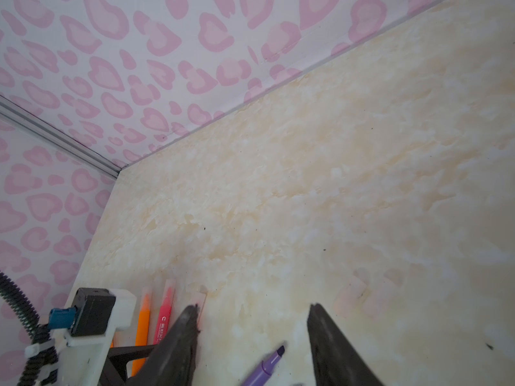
Operator: Please report the up or down distance, in the wrist camera image, between the gripper's pointing line and the purple pen at (262, 369).
Robot: In the wrist view, the vertical jog that puts the tool tip in line with the purple pen at (262, 369) is 0.153 metres down.
Operator: For the next grasp on the orange pen at (144, 308), shift left or shift right?
Robot: Measured against the claw, the orange pen at (144, 308) lies left.
Operator: How far to go forward till I'm level with the orange pen at (144, 308)?
Robot: Ignoring sideways offset, the orange pen at (144, 308) is ahead of the fingertips along the gripper's pointing direction by 0.170 metres.
Operator: How far do I shift left or right to line up with the purple pen at (262, 369)?
Robot: Measured left/right from the fingertips, the purple pen at (262, 369) sits 0.013 metres right.
Operator: Is the red pen at (170, 283) sitting left or right of the fingertips?
Robot: With respect to the fingers, the red pen at (170, 283) is located on the left.
